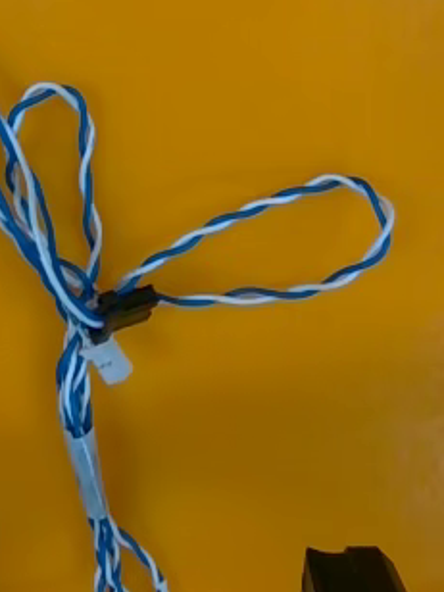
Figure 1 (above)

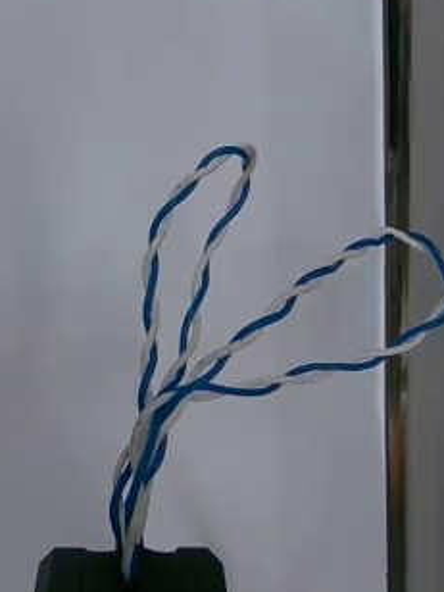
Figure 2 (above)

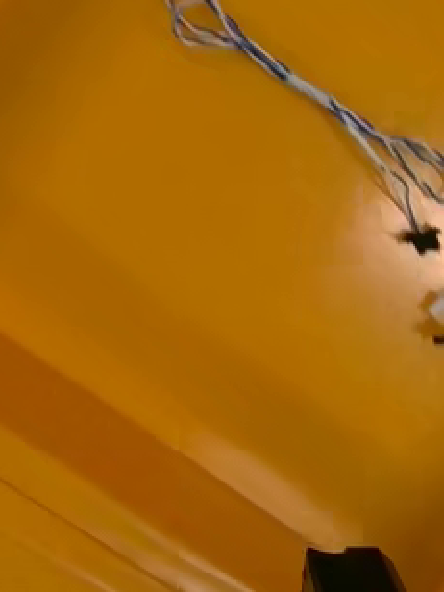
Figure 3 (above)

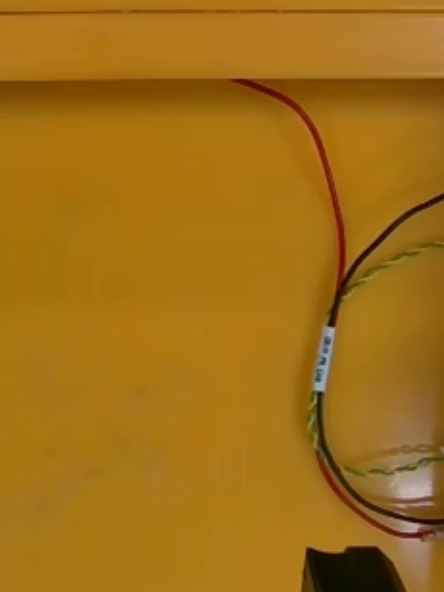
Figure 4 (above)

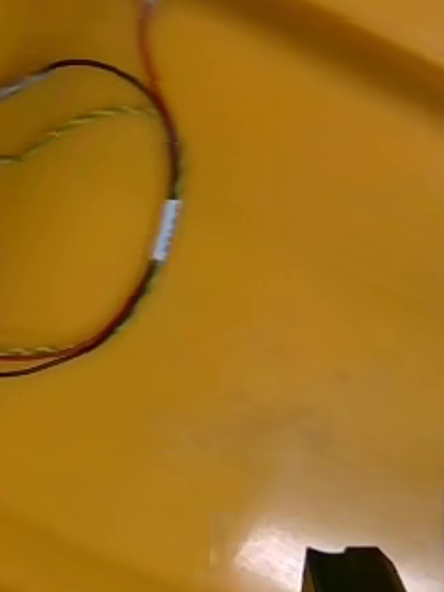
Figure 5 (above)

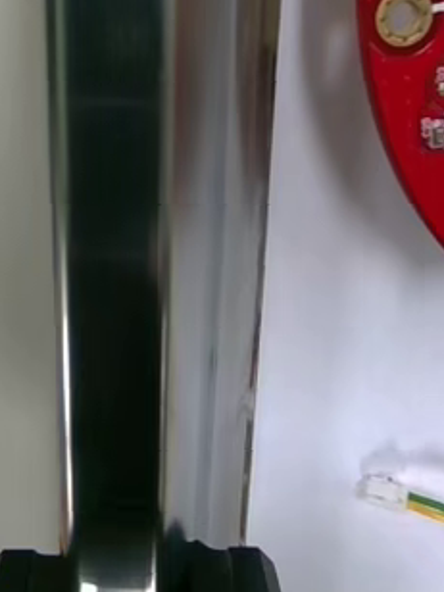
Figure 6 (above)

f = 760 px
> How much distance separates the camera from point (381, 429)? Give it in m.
0.125
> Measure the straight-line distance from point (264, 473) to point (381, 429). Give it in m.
0.020
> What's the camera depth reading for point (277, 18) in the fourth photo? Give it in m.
0.170
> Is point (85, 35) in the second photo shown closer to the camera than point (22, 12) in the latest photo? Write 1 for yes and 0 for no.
0
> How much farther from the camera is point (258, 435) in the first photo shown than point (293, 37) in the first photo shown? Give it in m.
0.029
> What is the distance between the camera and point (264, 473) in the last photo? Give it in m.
0.128
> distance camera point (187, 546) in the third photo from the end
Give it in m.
0.300
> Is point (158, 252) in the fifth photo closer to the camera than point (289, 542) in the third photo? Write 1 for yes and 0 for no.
1
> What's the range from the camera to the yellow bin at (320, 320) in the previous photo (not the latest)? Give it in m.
0.291
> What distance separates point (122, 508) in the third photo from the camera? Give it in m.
0.255
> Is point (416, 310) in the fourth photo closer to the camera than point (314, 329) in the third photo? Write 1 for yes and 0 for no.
1
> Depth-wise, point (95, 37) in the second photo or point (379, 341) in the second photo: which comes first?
point (95, 37) in the second photo
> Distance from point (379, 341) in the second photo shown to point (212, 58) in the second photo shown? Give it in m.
0.071
